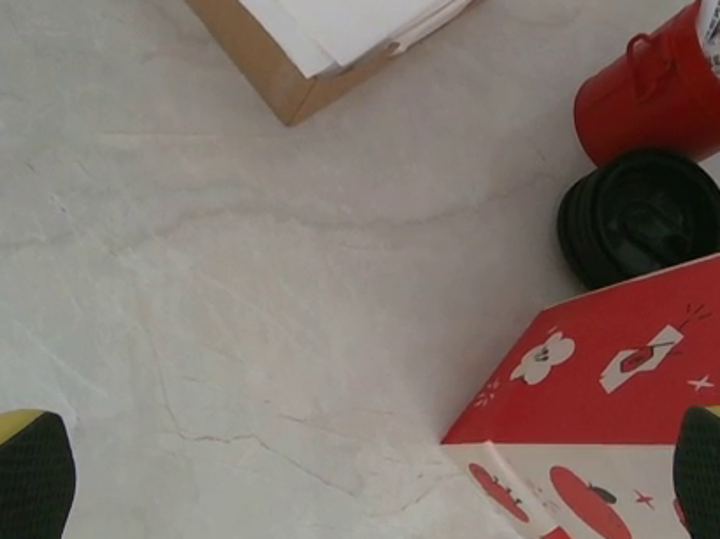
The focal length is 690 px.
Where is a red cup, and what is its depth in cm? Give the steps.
Pixel: (661, 95)
Edge pixels: (627, 47), (689, 157)
Size in the image = √((689 − 627)² + (157 − 47)²) = 126 px
True size ≈ 7.9 cm
Distance from the camera = focal length × true size ÷ size in the image = 690 × 7.9 ÷ 126 = 43.3 cm
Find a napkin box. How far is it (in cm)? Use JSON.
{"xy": [297, 95], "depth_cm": 37.1}
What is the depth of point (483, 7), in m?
0.493
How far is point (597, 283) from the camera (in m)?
0.412
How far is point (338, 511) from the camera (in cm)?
34.1
